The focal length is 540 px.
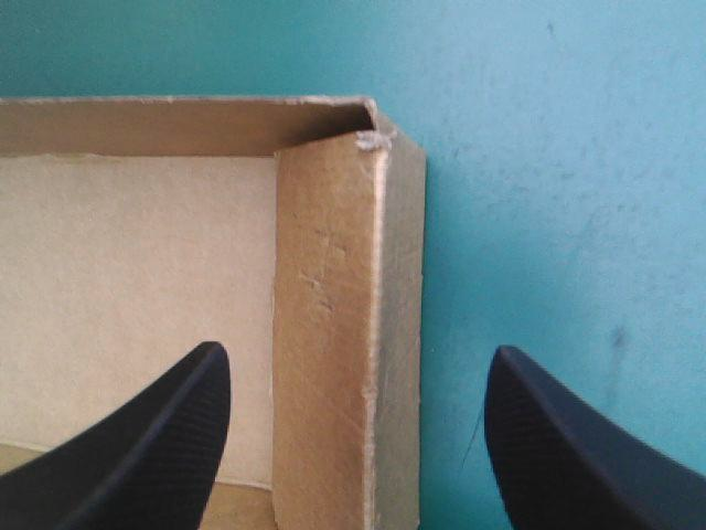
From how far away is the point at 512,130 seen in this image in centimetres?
25.4

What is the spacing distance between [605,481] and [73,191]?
310 millimetres

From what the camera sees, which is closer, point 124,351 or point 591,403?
point 591,403

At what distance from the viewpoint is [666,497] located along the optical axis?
67mm

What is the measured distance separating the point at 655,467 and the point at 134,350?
0.279m

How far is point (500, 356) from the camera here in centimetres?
11.2

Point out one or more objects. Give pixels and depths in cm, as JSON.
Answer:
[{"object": "teal-green cover", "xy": [552, 166], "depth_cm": 24.9}]

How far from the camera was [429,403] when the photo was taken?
0.266 metres

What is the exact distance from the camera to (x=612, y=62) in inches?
9.52

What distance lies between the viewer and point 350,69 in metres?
0.275

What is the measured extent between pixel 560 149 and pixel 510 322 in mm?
83

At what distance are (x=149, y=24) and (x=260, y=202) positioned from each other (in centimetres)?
12.1

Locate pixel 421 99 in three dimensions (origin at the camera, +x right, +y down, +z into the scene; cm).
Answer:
(3.4, -6.8, 26.5)

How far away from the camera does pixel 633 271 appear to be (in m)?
0.240

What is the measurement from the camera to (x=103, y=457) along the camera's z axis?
0.244ft

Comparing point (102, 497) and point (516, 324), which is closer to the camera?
point (102, 497)

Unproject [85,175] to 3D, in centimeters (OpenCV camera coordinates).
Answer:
(-14.9, -3.6, 30.7)

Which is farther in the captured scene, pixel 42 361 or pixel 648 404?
pixel 42 361
